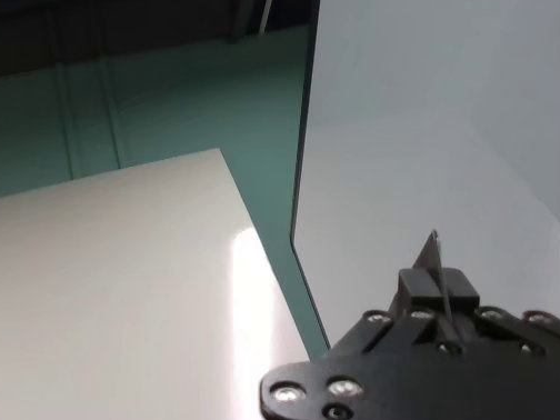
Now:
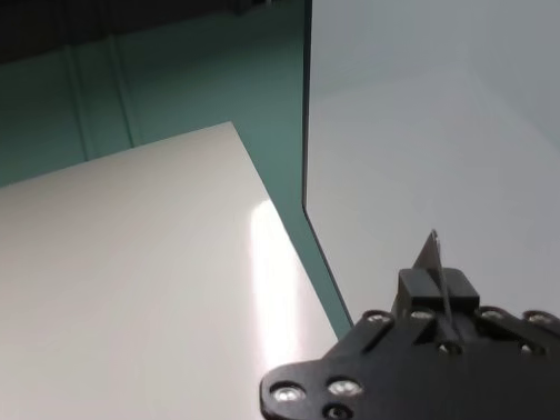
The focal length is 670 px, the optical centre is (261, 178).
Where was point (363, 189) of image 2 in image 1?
[354, 220]
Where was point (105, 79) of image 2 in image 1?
[95, 99]
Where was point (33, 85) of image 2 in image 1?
[23, 100]
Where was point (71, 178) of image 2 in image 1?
[56, 195]
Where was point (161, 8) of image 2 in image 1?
[155, 33]
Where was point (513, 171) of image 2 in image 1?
[505, 210]
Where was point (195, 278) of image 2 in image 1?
[175, 302]
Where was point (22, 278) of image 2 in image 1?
[0, 294]
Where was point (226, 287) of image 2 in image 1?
[205, 312]
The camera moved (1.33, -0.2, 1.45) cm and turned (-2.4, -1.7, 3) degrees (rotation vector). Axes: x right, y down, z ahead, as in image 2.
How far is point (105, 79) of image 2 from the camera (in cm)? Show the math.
In image 1: (95, 99)
Lens distortion: small
Corrected for the turn = (95, 99) rotated by (2.4, 1.7, -3) degrees = (110, 79)
Shift in x = 110 - 105 = 5 px, too small to triangulate
Estimated depth: about 210.7 cm
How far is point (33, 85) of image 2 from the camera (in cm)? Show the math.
In image 1: (23, 100)
Lens distortion: small
Corrected for the turn = (23, 100) rotated by (2.4, 1.7, -3) degrees = (39, 84)
Shift in x = 39 - 33 = 6 px, too small to triangulate
Estimated depth: about 211.2 cm
